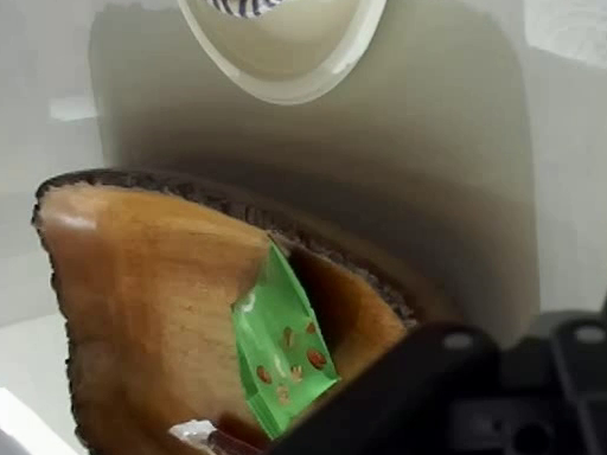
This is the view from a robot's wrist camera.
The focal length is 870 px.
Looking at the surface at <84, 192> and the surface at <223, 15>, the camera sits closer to the surface at <223, 15>.
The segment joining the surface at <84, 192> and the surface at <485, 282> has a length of 324mm.
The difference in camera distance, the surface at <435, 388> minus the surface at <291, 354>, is -387mm.
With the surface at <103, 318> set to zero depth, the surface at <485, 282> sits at -302mm.
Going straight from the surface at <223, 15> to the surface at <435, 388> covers 438mm.
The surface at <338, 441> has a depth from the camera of 105mm.
